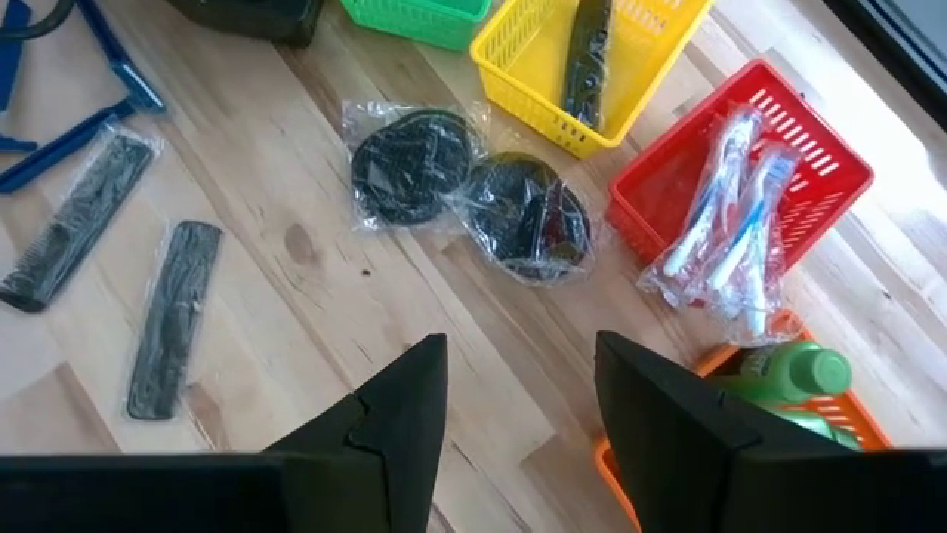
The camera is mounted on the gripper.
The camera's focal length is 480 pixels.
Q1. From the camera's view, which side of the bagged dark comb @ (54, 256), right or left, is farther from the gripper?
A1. left

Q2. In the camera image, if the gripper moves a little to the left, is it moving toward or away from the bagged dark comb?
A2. toward

